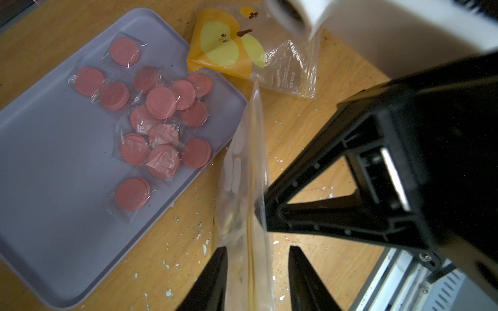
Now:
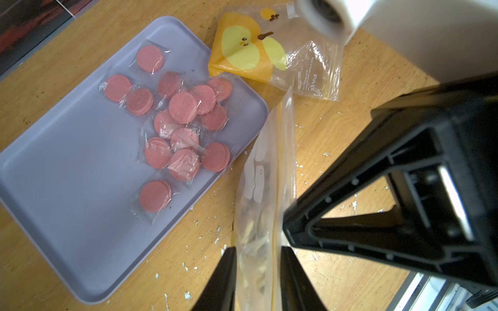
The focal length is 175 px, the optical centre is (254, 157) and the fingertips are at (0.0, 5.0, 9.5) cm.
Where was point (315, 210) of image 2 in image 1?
[284, 194]
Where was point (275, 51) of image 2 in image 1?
[254, 48]
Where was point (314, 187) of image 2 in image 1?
[283, 174]
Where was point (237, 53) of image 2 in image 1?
[216, 49]
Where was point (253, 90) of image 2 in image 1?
[233, 86]
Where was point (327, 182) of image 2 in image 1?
[294, 168]
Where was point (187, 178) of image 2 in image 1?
[167, 175]
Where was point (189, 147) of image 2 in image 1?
[168, 143]
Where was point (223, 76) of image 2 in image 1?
[203, 71]
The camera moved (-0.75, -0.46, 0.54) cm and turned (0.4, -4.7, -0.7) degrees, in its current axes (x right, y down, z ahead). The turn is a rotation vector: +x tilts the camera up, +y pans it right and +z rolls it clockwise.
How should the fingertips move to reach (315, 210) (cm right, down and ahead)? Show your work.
Match in image 1: (284, 194)
Lens distortion: small
Corrected for the turn = (284, 194) rotated by (-0.4, 4.7, 0.7) degrees = (299, 196)
Shift in x = 299 - 315 = -16 px
Pixels from centre = 299 - 254 = 45 px
Depth = (focal length * move right - pixels from centre * move ahead) / shift = (175 * (-0.75) - 45 * 0.54) / (-16) = (-131.25 - 24.3) / (-16) = -155.55 / (-16) = 9.7 cm
Right of the camera ~ 3.3 cm
Down from the camera ~ 2.7 cm
From the fingertips = (right, down, depth) - fingertips = (3.3, 2.7, 9.7) - (0.0, 5.0, 9.5) = (3.3, -2.3, 0.2) cm
Is that point where the fingertips would close? no
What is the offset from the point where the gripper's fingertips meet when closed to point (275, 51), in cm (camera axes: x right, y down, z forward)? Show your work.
Match in image 1: (254, 48)
Lens distortion: small
Corrected for the turn = (254, 48) rotated by (-0.4, 4.7, 0.7) degrees = (270, 49)
Shift in x = 270 - 275 = -5 px, too small to triangulate
Estimated depth ~ 24.6 cm
Right of the camera ~ 2.8 cm
Down from the camera ~ -14.0 cm
From the fingertips = (right, down, depth) - fingertips = (2.8, -14.0, 24.6) - (0.0, 5.0, 9.5) = (2.8, -19.0, 15.1) cm
Is that point where the fingertips would close? no
